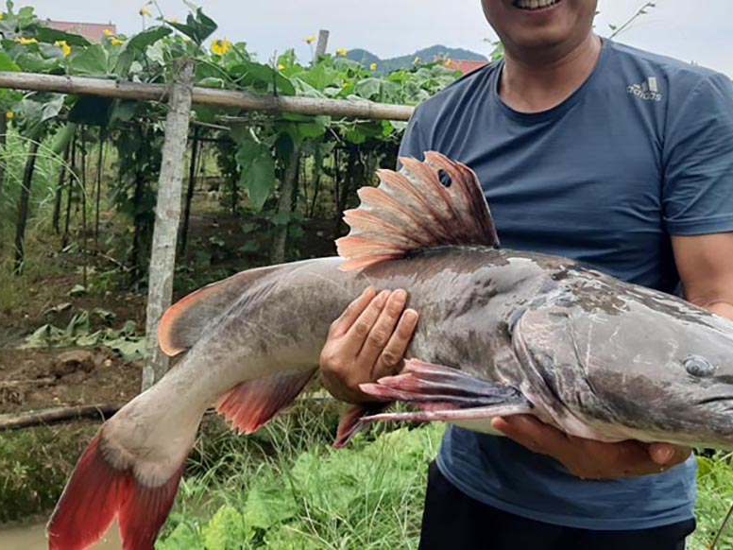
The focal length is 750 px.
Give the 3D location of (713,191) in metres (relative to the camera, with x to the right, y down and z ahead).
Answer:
(0.57, -0.14, 1.20)

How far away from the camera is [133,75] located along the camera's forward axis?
12.8ft

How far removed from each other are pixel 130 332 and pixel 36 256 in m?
2.27

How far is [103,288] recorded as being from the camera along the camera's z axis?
6418 mm

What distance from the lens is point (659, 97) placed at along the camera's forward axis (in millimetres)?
1268

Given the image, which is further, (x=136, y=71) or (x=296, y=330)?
(x=136, y=71)

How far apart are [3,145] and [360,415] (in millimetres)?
4001

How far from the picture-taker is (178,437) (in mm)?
1705

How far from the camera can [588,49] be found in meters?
1.41

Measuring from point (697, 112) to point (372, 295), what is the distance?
2.11 feet

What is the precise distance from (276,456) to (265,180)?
1567 millimetres

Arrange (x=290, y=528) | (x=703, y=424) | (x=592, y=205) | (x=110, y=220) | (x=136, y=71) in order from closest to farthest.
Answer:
(x=703, y=424)
(x=592, y=205)
(x=290, y=528)
(x=136, y=71)
(x=110, y=220)

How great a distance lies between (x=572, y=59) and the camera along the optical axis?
1394mm

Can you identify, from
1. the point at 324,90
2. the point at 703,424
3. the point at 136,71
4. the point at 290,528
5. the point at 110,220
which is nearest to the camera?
the point at 703,424

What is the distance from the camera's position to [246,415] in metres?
1.70

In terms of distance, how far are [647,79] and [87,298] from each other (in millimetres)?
5658

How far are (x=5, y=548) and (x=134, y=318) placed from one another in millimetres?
2426

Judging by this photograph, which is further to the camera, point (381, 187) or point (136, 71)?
point (136, 71)

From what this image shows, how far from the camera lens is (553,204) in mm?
1342

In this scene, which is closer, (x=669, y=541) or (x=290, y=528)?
(x=669, y=541)

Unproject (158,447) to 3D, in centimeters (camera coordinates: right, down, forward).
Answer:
(-46, 39, 169)

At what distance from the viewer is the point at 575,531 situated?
4.36 ft

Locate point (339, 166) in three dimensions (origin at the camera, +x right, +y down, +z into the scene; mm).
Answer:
(-277, -1121, 7762)
